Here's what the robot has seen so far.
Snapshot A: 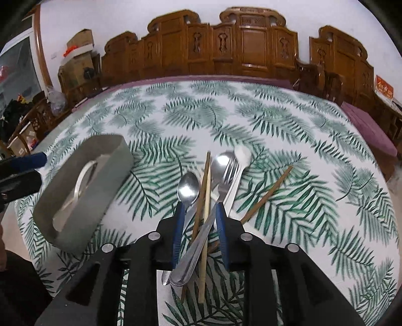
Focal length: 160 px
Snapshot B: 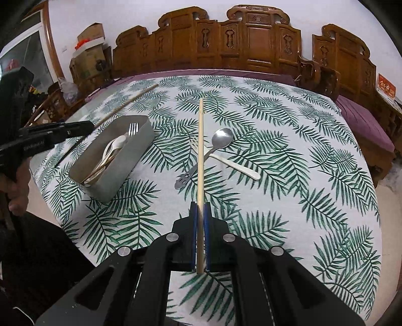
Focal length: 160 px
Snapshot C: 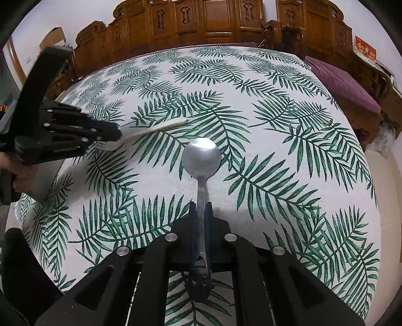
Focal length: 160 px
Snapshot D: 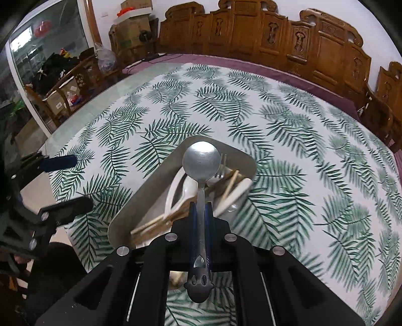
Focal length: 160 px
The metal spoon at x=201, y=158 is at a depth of 158 mm.
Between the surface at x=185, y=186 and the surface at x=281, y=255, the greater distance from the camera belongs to the surface at x=185, y=186.
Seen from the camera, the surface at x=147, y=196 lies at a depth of 215 mm.
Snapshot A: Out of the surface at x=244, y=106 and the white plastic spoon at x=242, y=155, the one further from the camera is the surface at x=244, y=106.
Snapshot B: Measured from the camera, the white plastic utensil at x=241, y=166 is 262 mm away.
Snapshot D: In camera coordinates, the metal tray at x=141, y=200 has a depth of 205 mm.
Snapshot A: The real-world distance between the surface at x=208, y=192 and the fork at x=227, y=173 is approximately 40 mm.
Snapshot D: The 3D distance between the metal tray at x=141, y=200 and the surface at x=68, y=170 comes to 293 mm.
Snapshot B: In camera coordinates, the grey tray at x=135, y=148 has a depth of 292 mm.
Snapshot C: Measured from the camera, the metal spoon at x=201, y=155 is 163 mm away.
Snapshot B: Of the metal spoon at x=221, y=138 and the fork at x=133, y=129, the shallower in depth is the metal spoon.
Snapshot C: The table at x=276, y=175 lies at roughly 153 mm from the camera.
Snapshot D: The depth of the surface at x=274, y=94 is 422 mm.
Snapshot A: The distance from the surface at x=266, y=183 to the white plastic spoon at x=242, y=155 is 52 mm.
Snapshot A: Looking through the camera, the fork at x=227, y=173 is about 211 mm away.
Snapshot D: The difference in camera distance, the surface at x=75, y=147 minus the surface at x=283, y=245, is 180 mm.
